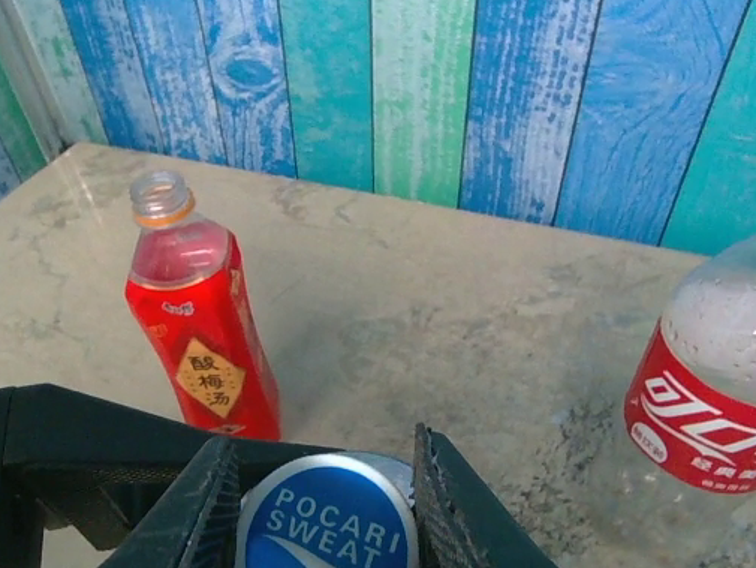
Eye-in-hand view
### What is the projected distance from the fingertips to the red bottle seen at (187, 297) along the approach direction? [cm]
18.6

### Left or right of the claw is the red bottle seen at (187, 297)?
left

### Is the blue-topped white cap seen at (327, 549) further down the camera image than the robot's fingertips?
yes

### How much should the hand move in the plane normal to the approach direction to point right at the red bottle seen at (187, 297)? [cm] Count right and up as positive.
[-7.1, -7.8]

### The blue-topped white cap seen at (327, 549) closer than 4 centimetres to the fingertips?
yes

